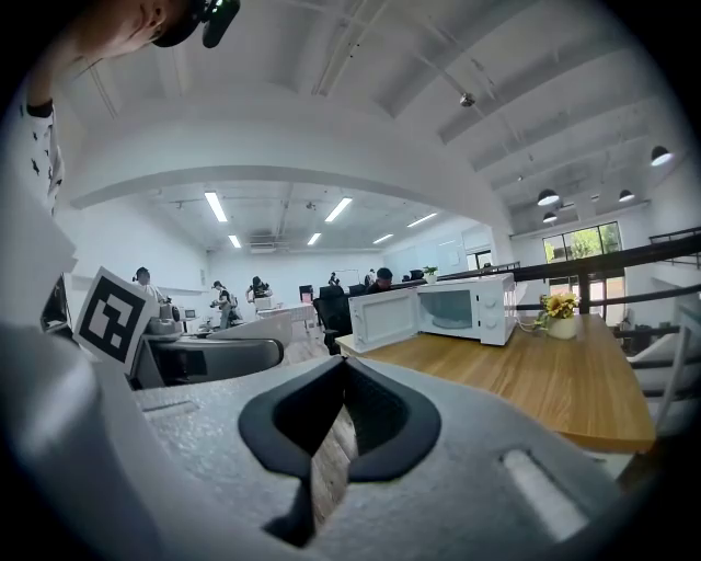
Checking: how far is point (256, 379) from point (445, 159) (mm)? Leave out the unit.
3803
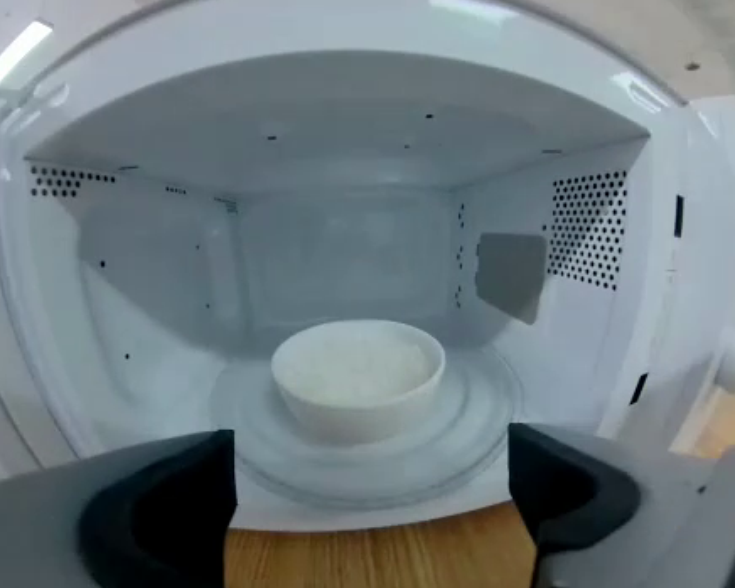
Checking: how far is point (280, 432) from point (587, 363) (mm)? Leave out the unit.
197
